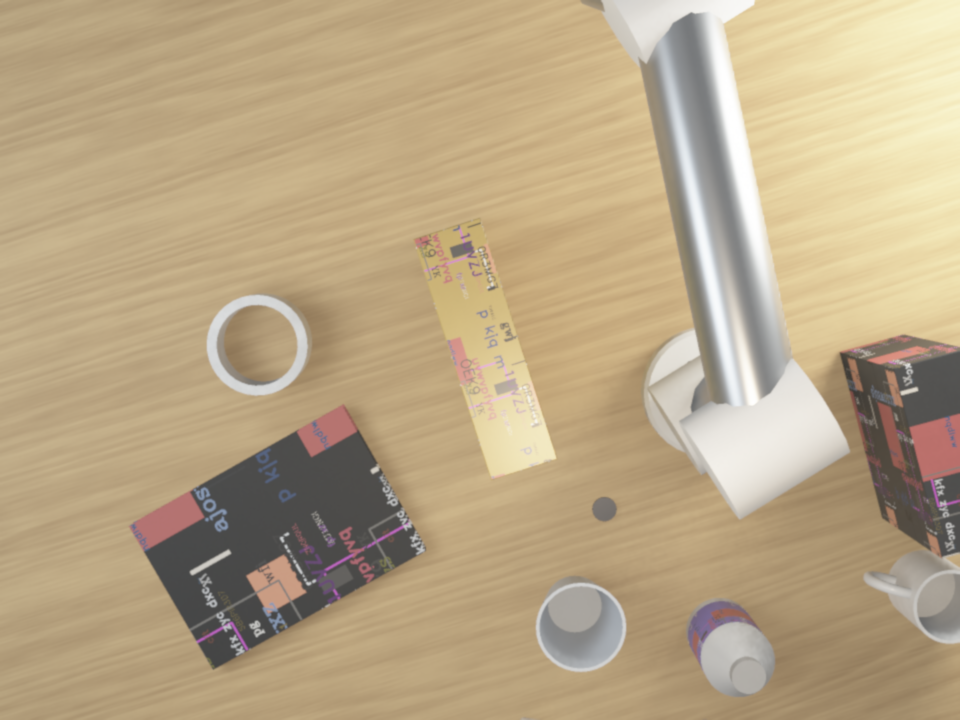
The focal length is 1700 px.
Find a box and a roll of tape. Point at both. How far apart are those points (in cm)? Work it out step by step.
Box: at (485, 348), depth ≈ 134.2 cm
Roll of tape: at (221, 357), depth ≈ 160.4 cm
Gap across the image ≈ 24.9 cm
Depth gap = 160.4 - 134.2 = 26.2 cm
Total distance = sqrt(gap across the image^2 + depth gap^2) = sqrt(24.9^2 + 26.2^2) = 36.1 cm
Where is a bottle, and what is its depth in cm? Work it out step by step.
Location: (730, 647)
Edge pixels: (701, 666), (758, 628)
Apparent size = sqrt((758 - 701)^2 + (666 - 628)^2) = 69 px
True size ≈ 6.1 cm
Depth = focal length * true size / apparent size = 1700 * 6.1 / 69 = 150.3 cm
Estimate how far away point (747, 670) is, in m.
1.483
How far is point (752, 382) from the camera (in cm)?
131.7
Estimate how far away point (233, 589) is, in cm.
163.2
